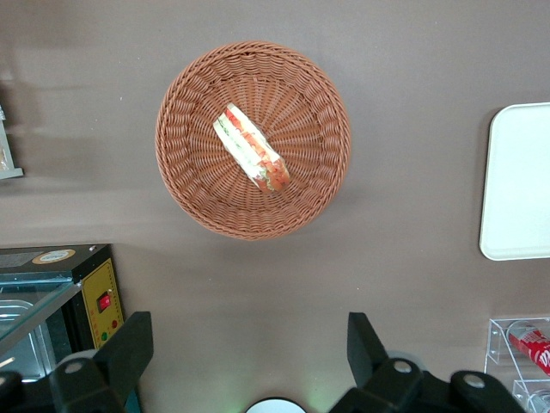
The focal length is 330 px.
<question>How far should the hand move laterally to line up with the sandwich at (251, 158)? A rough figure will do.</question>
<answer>Left: 0.02 metres.</answer>
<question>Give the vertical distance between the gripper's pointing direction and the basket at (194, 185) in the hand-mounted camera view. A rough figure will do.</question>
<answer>Up: 0.03 metres.</answer>
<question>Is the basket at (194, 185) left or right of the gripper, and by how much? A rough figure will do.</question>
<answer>Left: 0.12 metres.</answer>
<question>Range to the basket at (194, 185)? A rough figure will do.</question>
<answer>0.55 metres.</answer>
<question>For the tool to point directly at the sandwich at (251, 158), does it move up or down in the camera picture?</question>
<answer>Up.</answer>
